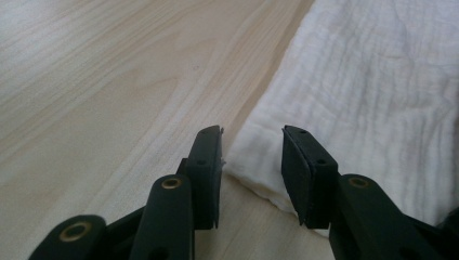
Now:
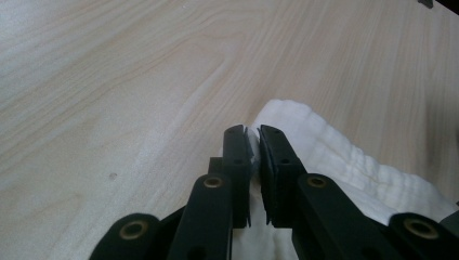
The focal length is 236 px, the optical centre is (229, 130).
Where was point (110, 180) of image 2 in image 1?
[193, 72]
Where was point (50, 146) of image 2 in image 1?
[149, 50]
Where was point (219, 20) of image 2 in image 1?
out of view
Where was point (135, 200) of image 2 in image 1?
[212, 86]
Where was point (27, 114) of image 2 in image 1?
[131, 30]
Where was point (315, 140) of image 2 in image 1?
[348, 50]
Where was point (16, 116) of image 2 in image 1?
[124, 31]
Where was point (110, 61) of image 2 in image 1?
out of view
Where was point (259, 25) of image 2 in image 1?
out of view
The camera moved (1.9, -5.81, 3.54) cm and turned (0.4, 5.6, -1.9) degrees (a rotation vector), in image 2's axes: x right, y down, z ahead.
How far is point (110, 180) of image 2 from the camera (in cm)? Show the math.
Same point in image 1: (193, 72)
Lens distortion: small
With the camera's turn undone = (193, 72) rotated by (-0.4, -5.6, 1.9) degrees = (171, 71)
Shift in y = 71 - 180 = -109 px
Pixels from centre = 71 - 130 = -59 px
Depth = (focal length · move down - pixels from centre · move ahead) / shift = (236 · (-5.81) - (-59) · 3.54) / (-109) = (-1371.16 - (-208.86)) / (-109) = -1162.3 / (-109) = 10.7 cm
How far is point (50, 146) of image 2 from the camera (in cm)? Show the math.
Same point in image 1: (149, 50)
Lens distortion: small
With the camera's turn undone = (149, 50) rotated by (-0.4, -5.6, 1.9) degrees = (125, 46)
Shift in y = 46 - 146 = -100 px
Pixels from centre = 46 - 130 = -84 px
Depth = (focal length · move down - pixels from centre · move ahead) / shift = (236 · (-5.81) - (-84) · 3.54) / (-100) = (-1371.16 - (-297.36)) / (-100) = -1073.8 / (-100) = 10.7 cm
